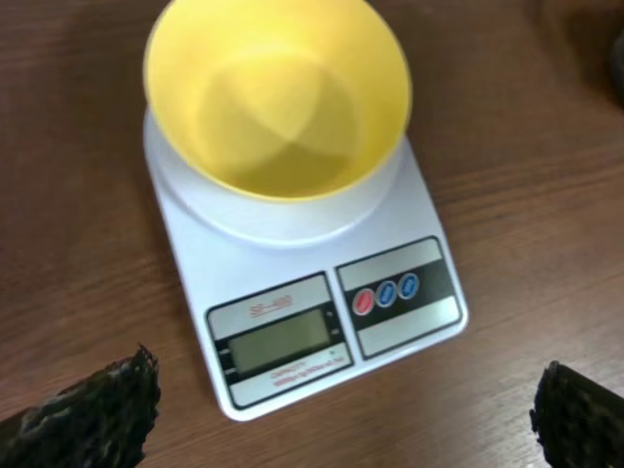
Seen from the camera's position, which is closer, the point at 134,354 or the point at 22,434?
the point at 22,434

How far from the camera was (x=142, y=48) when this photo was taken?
0.921 feet

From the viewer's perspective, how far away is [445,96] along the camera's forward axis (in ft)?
1.00

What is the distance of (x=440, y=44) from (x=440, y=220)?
142mm

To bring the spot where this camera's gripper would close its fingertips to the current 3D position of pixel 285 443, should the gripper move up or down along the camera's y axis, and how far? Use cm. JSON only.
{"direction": "down", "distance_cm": 8.3}

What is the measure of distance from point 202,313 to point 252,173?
7.8 cm

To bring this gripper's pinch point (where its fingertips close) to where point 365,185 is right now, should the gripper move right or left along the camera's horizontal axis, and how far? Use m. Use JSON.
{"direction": "right", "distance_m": 0.022}

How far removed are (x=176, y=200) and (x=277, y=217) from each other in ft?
0.18

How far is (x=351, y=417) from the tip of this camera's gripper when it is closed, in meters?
0.17

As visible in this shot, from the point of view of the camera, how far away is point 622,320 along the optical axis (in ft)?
0.93

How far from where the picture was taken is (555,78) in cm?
32.6

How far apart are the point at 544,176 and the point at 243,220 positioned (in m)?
0.23

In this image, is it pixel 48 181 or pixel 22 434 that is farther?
pixel 48 181

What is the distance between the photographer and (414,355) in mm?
257

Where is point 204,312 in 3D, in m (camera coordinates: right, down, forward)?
(-0.055, 0.041, 0.227)

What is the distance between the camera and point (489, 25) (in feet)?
1.08

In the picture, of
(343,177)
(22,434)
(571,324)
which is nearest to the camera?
(22,434)

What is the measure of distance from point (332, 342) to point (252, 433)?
6.6 centimetres

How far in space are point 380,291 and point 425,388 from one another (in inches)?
2.71

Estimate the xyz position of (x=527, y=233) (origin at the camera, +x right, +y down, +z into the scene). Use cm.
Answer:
(15.4, 0.0, 28.8)

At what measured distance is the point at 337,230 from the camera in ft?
0.77

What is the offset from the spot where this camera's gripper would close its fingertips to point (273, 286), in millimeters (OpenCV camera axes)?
(-29, -5, 139)

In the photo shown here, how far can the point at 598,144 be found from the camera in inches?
12.47

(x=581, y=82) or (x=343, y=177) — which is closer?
(x=343, y=177)

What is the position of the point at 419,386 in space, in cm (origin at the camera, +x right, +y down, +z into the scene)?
(6.6, 9.4, 25.3)

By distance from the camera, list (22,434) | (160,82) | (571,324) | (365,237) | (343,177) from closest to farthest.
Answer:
(22,434) → (160,82) → (343,177) → (365,237) → (571,324)

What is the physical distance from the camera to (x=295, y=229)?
230mm
